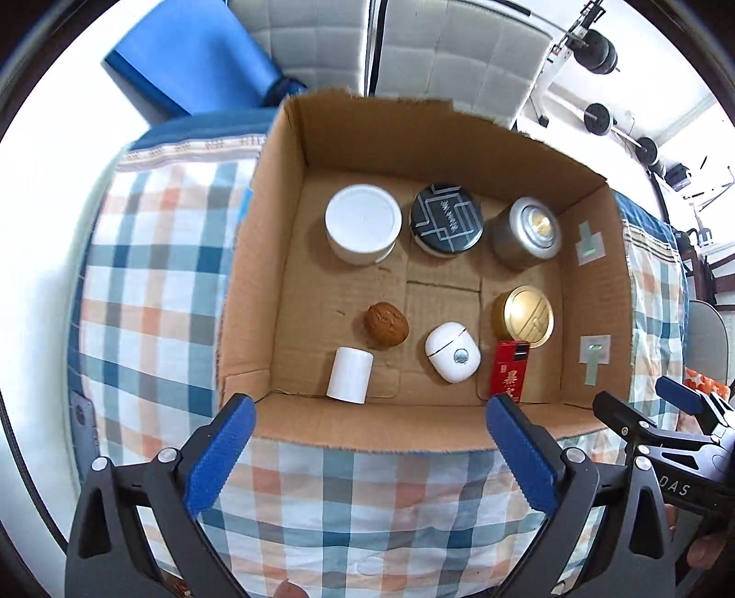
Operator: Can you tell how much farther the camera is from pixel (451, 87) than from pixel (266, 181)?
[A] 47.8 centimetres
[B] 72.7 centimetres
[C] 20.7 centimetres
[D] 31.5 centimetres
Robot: D
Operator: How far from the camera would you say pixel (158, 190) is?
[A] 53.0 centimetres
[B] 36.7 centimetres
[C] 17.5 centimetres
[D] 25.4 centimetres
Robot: D
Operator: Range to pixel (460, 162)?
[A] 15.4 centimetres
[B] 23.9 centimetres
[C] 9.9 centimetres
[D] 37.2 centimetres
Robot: B
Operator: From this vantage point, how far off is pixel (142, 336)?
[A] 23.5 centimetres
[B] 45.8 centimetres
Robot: A
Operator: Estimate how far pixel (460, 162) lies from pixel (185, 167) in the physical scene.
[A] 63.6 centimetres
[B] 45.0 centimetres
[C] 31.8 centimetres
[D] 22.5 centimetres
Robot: C
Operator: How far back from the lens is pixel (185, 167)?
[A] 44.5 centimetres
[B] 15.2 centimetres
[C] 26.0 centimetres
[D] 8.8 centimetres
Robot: C
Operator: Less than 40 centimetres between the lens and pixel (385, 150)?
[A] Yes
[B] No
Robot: A
